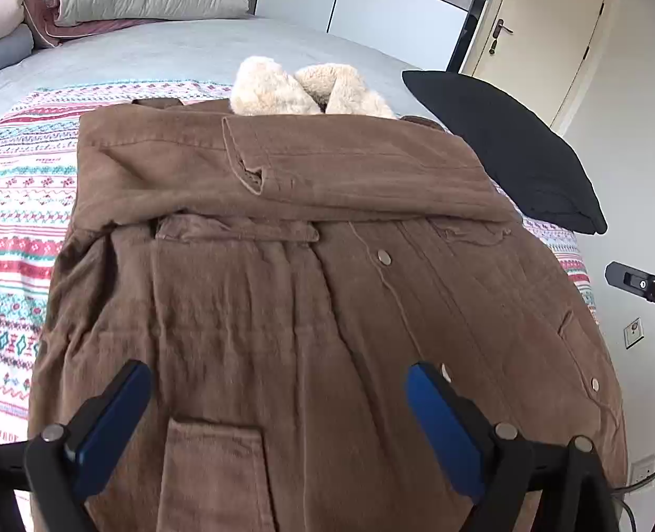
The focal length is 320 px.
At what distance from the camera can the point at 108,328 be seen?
0.514 feet

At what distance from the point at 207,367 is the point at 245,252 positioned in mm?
97

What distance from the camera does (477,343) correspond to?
25.1 cm

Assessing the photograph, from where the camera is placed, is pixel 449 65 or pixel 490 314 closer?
pixel 490 314

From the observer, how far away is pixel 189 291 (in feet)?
0.65

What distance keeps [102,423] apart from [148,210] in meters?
0.19

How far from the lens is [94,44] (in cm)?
66.1

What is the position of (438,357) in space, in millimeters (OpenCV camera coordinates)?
(86, 67, 228)

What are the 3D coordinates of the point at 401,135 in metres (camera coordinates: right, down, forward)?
(0.107, -0.180, 0.418)

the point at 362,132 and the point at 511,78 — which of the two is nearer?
the point at 362,132

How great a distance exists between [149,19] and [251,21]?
1.639 feet

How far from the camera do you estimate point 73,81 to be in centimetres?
44.6

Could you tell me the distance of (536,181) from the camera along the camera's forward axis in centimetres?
55.0

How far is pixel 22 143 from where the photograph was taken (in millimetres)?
282

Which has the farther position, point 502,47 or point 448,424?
point 502,47

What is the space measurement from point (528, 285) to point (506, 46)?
2681 mm

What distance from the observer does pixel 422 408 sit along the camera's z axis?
0.334ft

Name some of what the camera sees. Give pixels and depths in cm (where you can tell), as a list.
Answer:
- flap pocket (217,476)
- cream fur hood (306,89)
- large brown coat (291,287): 23.3 cm
